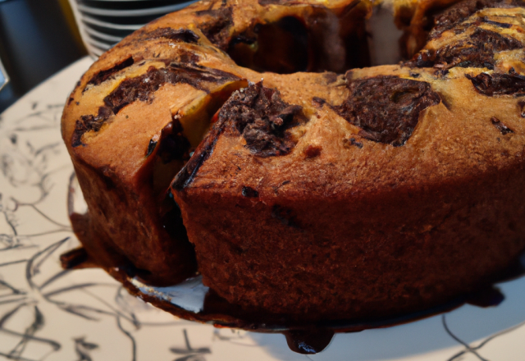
How far into the scene is the chocolate sauce near [308, 340], counting from the camera? No need to be exact. Approximately 0.28 metres.
How far into the scene is pixel [510, 130], counting from the camera? No need to be exact. Approximately 0.27 metres.
How far into the scene is the chocolate chunk near [162, 79], counting from the camera? No need to be exact. Approximately 0.30 metres.
